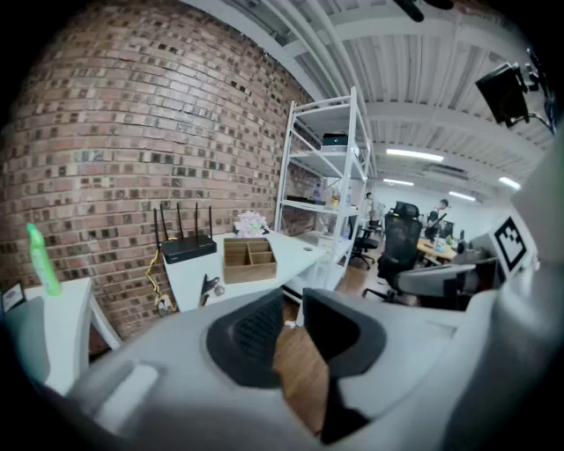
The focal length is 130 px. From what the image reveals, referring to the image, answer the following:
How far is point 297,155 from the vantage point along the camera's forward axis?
105.6 centimetres

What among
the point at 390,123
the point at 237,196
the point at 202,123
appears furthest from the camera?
the point at 390,123

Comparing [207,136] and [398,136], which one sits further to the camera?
[398,136]

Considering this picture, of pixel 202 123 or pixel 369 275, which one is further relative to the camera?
pixel 369 275

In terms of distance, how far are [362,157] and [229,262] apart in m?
1.875

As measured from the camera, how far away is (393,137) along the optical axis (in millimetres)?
2219

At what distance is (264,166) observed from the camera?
1010 millimetres

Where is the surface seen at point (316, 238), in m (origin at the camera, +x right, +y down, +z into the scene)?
(0.353, 0.170, 1.549)

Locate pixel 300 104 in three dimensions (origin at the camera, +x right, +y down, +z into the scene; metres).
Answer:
(0.145, -1.257, 1.108)

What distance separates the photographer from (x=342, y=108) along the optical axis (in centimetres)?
78.5

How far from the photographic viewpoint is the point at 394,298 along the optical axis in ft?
3.559

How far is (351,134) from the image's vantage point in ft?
2.419

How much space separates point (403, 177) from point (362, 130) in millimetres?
4070

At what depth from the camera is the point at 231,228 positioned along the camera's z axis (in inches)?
35.86

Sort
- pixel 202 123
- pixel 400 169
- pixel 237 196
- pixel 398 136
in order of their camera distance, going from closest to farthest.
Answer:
1. pixel 202 123
2. pixel 237 196
3. pixel 398 136
4. pixel 400 169

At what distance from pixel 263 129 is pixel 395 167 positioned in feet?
14.202

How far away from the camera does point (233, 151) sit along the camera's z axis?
78.1cm

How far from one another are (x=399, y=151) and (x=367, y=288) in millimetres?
2458

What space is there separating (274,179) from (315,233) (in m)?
0.929

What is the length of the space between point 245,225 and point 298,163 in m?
0.924

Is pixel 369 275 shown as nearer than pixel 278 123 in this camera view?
No

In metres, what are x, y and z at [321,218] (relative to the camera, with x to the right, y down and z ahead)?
(0.537, -0.095, 2.048)

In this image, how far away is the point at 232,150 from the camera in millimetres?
768
